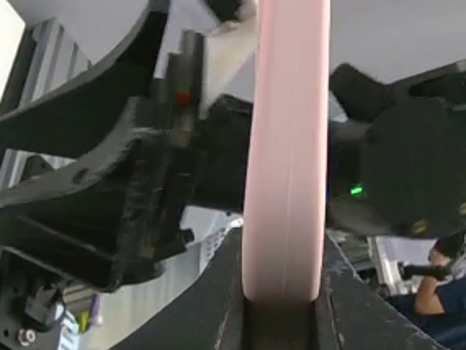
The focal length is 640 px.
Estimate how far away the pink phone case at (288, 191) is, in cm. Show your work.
True span ≈ 1.2 cm
Endpoints: (246, 190), (324, 193)
Span in pixels = √((324 − 246)² + (193 − 190)²) = 78 px
Distance = focal length × true span ÷ span in pixels = 640 × 1.2 ÷ 78 = 9.8 cm
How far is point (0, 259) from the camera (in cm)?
53.2
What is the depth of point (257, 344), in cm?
10.9
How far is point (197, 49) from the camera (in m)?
0.28
